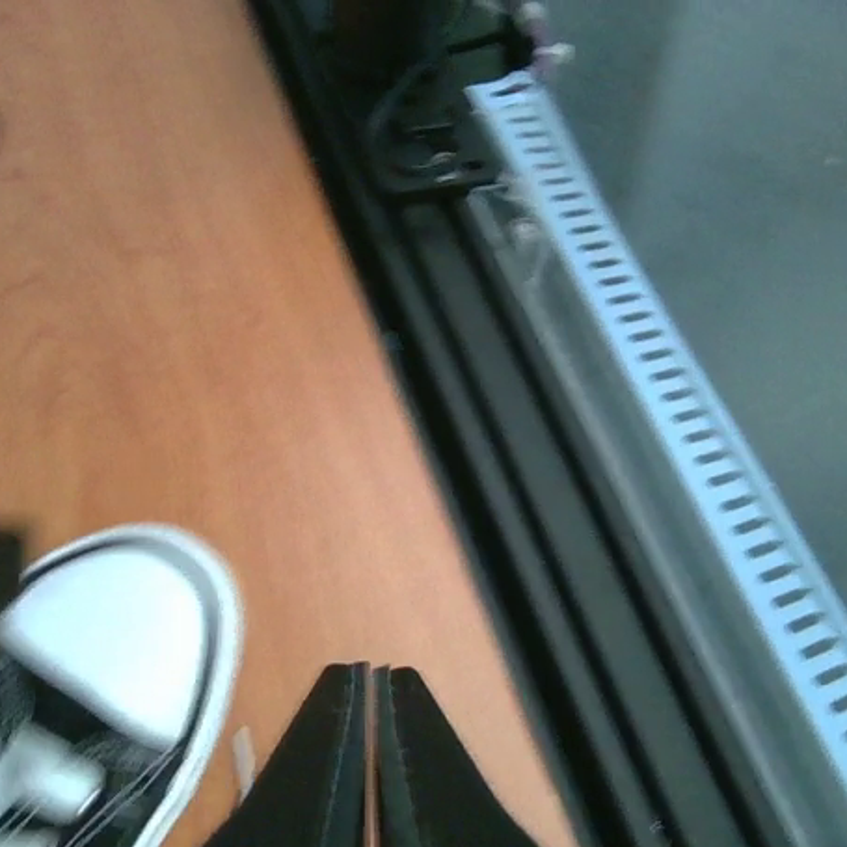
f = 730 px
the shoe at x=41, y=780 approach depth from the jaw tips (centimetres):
6
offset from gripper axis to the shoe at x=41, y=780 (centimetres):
left: 9 and down: 9
